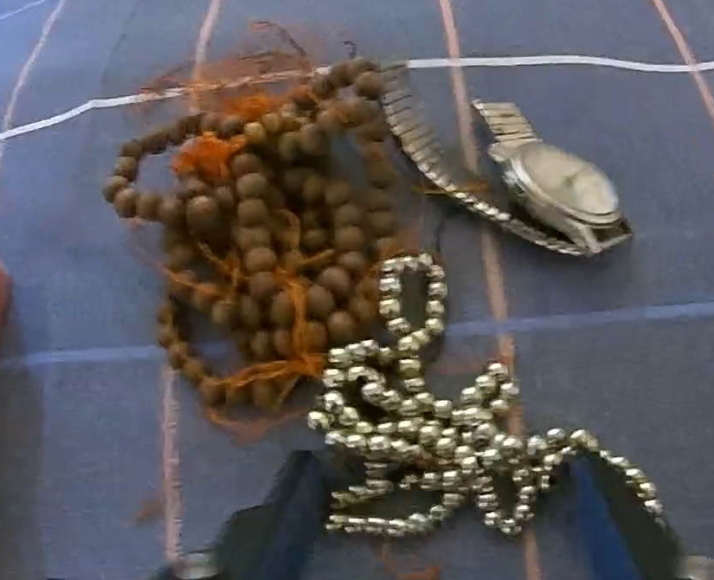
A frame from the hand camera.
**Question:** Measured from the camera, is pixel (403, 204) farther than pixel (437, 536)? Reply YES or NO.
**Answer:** YES.

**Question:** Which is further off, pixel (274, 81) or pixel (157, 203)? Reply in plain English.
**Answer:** Pixel (274, 81), it's more distant.

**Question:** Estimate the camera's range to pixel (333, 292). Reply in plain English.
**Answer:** Somewhere near 12.8 centimeters.

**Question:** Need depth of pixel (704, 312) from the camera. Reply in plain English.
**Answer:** Around 12.7 centimeters.

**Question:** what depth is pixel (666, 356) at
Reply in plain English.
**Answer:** About 12.4 centimeters from the camera.

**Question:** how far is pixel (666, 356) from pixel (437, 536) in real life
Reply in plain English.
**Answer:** That's roughly 7.7 centimeters.

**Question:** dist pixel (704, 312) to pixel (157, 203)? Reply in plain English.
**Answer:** ~15.1 centimeters

